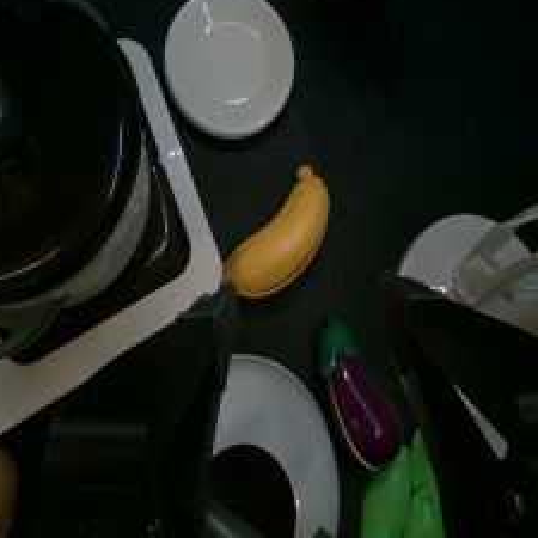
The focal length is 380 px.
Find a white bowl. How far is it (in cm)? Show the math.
Position in the image: (233, 58)
Edge pixels: (163, 62), (292, 62)
Apparent size = 292 - 163 = 129 px
Actual size ≈ 10.1 cm
Distance from the camera = focal length × actual size / apparent size = 380 × 10.1 / 129 = 29.8 cm
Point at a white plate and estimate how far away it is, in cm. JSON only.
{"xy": [269, 426], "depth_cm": 24.5}
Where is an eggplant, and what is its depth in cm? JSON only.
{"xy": [367, 402], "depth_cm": 23.4}
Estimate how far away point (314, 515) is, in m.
0.24
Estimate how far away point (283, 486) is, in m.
0.24
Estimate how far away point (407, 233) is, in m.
0.30
